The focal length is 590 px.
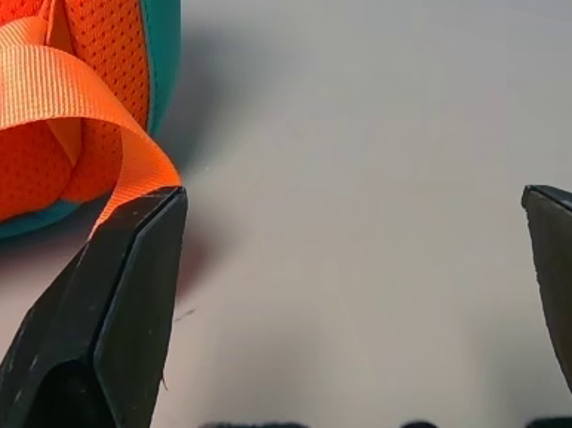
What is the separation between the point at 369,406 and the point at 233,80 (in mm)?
189

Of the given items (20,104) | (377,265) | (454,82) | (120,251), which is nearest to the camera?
(120,251)

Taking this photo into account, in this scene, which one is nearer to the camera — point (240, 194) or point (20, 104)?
point (20, 104)

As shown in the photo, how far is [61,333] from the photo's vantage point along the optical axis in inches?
3.12

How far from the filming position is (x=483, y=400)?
17.1 centimetres

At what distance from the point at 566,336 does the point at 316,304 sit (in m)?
0.100

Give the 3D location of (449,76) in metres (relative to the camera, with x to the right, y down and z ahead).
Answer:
(0.091, -0.077, 0.317)

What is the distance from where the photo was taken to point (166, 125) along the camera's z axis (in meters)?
0.272

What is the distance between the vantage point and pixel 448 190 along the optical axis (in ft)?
0.796

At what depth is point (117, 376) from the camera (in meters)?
0.085

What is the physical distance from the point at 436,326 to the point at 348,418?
44 millimetres

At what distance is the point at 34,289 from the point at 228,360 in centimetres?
7.1

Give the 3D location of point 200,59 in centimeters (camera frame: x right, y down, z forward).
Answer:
(-4.7, -8.5, 31.9)

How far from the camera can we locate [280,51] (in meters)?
0.328

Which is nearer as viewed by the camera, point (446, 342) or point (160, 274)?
point (160, 274)

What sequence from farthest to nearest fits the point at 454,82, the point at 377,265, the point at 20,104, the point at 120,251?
the point at 454,82 > the point at 377,265 > the point at 20,104 > the point at 120,251

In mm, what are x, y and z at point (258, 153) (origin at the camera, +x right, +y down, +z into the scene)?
(-12, -27, 256)

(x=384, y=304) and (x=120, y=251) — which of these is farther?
(x=384, y=304)

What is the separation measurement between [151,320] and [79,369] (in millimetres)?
25

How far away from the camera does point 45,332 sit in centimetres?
8.0

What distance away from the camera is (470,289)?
0.665ft

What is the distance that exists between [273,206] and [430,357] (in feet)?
0.278

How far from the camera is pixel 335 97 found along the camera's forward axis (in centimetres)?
29.5
